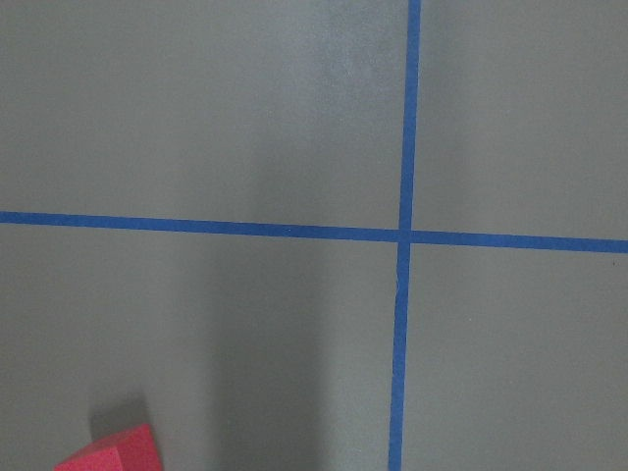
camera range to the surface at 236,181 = 15.0 inches
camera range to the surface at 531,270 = 14.1 inches
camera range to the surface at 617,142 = 14.2 inches
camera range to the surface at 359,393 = 14.2 inches
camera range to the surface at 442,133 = 14.6 inches
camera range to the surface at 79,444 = 14.7 inches
